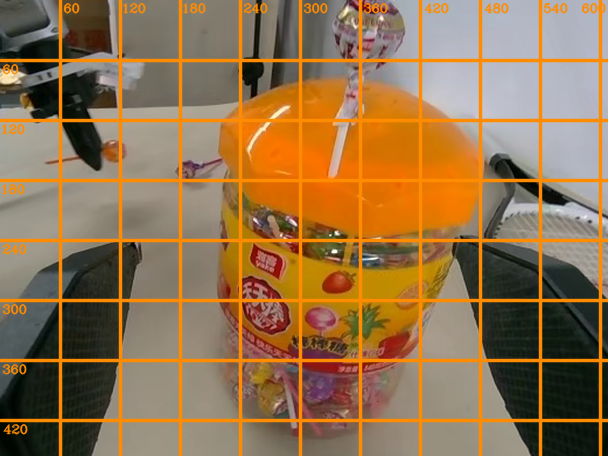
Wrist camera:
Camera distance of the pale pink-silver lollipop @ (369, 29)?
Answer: Seen from the camera, the pale pink-silver lollipop @ (369, 29) lies at a depth of 16.2 centimeters.
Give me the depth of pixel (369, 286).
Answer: Pixel (369, 286) lies at roughly 22.8 centimeters from the camera.
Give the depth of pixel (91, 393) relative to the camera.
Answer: Measured from the camera, pixel (91, 393) is 7.4 centimeters away.
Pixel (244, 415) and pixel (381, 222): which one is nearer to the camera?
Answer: Between pixel (244, 415) and pixel (381, 222), the one more in the foreground is pixel (381, 222).
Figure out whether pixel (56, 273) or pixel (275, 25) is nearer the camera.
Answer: Pixel (275, 25) and pixel (56, 273) differ in depth, and the closer of them is pixel (56, 273).
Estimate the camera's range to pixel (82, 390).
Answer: Along the camera's viewing axis, pixel (82, 390) is 7.0 centimeters out.
